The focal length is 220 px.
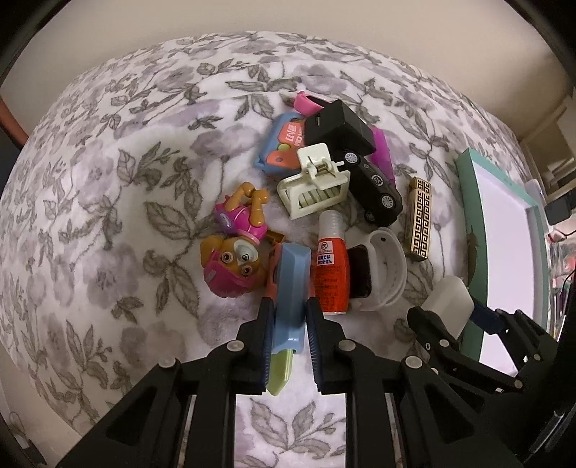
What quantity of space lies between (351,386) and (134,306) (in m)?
0.17

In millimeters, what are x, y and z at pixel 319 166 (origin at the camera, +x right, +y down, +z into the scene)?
(22, -54, 139)

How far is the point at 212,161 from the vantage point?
183 millimetres

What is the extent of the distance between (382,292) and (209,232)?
0.467 feet

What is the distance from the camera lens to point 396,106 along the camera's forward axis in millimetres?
223

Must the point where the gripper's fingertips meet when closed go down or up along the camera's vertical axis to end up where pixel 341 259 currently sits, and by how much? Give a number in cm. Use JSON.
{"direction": "up", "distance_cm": 2.7}

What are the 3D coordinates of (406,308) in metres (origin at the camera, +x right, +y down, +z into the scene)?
(0.100, 0.051, 0.161)

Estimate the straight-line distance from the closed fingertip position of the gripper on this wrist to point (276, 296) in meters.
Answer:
0.01

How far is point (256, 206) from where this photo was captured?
14.9 cm

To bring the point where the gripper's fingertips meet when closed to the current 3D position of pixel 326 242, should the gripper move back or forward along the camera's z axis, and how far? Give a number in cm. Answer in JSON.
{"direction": "forward", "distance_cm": 2.1}

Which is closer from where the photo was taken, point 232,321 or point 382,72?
point 232,321

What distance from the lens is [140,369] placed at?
13.2cm

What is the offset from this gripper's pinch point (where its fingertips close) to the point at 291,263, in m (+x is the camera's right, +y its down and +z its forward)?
(0.003, -0.026, -0.007)

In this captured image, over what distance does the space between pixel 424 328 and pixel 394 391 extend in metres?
0.09

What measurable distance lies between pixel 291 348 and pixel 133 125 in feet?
0.96

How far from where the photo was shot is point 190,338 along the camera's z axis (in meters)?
0.14

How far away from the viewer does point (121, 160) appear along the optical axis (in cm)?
17.6

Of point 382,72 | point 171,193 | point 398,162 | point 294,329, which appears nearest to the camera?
point 294,329

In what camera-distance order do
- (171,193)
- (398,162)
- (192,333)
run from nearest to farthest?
1. (192,333)
2. (171,193)
3. (398,162)

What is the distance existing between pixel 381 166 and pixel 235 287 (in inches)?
6.50

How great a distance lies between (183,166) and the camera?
0.589ft

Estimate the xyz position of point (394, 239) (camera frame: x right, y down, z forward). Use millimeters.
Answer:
(82, -6, 156)

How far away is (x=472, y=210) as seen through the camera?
0.18 meters

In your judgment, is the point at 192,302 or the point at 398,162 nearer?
the point at 192,302

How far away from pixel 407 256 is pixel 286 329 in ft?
0.41

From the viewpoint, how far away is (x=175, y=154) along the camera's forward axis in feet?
0.60

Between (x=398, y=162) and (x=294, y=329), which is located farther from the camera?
(x=398, y=162)
